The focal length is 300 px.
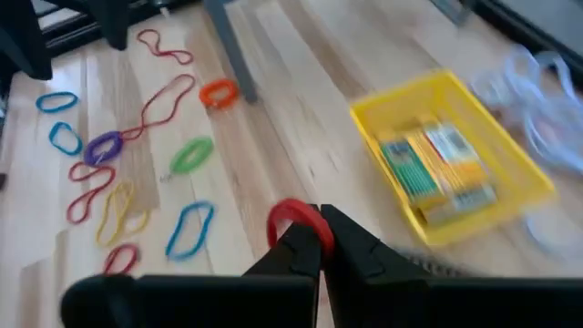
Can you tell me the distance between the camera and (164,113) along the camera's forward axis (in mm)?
428

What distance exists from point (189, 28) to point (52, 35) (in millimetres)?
275

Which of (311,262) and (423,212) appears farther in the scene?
(423,212)

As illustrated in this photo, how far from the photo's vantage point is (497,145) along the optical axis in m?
0.266

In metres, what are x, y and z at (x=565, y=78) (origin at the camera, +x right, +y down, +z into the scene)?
(0.291, -0.093, 0.313)

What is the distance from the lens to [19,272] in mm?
344

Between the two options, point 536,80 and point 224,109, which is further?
point 224,109

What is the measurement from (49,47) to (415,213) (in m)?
0.671

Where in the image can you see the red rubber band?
(293, 219)

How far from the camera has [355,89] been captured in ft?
1.270

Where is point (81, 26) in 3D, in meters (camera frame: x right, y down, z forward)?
(-0.399, -0.264, 0.557)

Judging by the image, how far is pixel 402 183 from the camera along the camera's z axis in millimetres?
266

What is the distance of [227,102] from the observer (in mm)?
414

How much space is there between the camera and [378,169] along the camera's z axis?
0.327m

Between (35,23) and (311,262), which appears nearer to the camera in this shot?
(311,262)

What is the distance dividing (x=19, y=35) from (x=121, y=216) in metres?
0.251

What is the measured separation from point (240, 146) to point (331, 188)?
0.128 metres

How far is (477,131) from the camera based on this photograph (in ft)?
0.938
